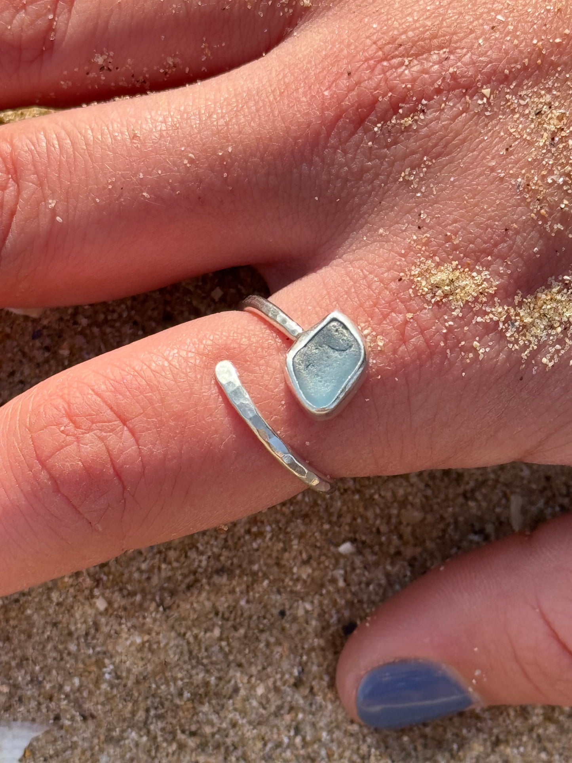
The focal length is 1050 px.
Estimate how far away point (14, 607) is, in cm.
11.5
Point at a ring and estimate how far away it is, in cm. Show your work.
Position in the image: (265, 429)
Edges: (217, 363), (319, 491)
Apparent size = sqrt((319 - 217)^2 + (491 - 363)^2) = 164 px
Physical size ≈ 1.5 cm
Distance = focal length * physical size / apparent size = 1050 * 1.5 / 164 = 9.6 cm
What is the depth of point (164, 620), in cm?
11.6
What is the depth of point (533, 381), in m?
0.102
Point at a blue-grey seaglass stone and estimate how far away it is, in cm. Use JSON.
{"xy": [326, 363], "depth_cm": 9.6}
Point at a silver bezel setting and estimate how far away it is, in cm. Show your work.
Position in the image: (350, 380)
Edges: (320, 418), (336, 310)
Apparent size = sqrt((336 - 320)^2 + (418 - 310)^2) = 109 px
Physical size ≈ 1.0 cm
Distance = focal length * physical size / apparent size = 1050 * 1.0 / 109 = 9.6 cm
